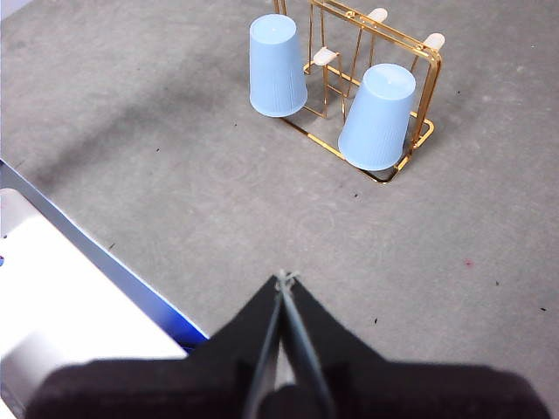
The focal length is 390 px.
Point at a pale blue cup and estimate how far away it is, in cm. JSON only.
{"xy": [278, 89], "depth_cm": 50.3}
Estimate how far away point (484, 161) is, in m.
0.534
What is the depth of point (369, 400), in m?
0.053
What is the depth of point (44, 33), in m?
0.725
